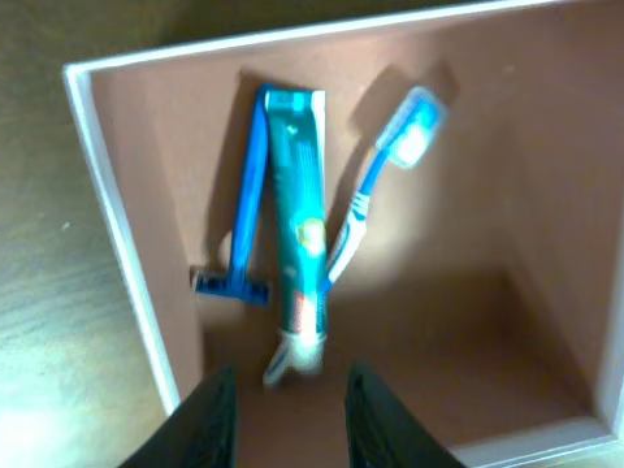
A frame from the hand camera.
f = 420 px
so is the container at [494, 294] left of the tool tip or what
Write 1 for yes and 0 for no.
0
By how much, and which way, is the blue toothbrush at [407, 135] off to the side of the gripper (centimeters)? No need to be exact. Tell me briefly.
About 6 centimetres to the right, I think.
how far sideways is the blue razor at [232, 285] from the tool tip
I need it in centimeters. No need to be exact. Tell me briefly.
3 centimetres to the left or so.
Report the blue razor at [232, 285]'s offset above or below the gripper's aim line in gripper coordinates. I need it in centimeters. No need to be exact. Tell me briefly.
Move 6 centimetres down.
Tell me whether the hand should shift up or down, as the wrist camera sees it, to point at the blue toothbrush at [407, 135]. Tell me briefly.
Up from the camera's view.
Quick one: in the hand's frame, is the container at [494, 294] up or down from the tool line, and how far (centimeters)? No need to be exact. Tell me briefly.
Shift 8 centimetres down.
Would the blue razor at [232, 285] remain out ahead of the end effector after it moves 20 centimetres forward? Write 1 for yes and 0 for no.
0
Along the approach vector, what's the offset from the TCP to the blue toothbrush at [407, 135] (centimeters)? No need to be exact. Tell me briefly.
About 15 centimetres along the axis.
